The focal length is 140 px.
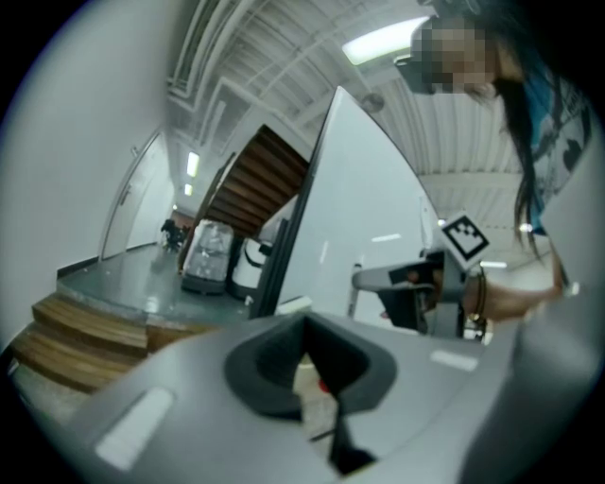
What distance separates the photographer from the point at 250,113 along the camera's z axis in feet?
4.804

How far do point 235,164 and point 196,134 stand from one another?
3.375ft

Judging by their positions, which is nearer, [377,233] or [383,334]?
[383,334]

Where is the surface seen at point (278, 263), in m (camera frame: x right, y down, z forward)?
(-0.050, 0.042, 0.270)

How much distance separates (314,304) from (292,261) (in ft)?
0.381

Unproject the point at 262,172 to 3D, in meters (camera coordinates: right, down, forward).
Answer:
(-0.737, -1.215, 2.316)

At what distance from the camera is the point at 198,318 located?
1223 millimetres

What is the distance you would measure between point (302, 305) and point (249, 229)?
305.1cm

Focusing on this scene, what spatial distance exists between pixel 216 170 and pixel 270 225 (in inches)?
75.18

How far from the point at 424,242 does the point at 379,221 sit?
577 millimetres

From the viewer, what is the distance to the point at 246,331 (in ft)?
0.221

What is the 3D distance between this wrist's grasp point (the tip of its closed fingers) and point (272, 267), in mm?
173

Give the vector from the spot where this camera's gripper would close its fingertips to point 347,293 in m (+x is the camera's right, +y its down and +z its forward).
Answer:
(0.109, 0.088, 0.254)

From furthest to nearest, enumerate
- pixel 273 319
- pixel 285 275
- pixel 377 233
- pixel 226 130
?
pixel 226 130
pixel 377 233
pixel 285 275
pixel 273 319

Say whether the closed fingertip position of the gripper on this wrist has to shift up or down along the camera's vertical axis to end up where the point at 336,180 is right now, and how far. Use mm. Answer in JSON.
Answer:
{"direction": "up", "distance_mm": 217}

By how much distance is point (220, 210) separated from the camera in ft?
8.314

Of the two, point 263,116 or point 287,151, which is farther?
point 287,151

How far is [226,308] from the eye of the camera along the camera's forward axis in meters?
1.681

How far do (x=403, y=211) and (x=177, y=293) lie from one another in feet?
8.364

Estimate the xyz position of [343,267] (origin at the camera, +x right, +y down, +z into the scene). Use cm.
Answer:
(10.2, 6.7, 35.7)

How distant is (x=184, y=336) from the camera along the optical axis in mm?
924

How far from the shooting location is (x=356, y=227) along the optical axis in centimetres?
39.1

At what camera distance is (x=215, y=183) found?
257.9 cm

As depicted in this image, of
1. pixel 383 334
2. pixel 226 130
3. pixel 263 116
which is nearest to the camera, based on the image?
pixel 383 334

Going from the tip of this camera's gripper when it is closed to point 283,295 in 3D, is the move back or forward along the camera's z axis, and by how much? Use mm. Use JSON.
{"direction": "forward", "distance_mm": 158}

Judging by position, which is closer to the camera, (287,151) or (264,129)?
(264,129)

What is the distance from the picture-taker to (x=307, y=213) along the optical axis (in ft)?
1.007
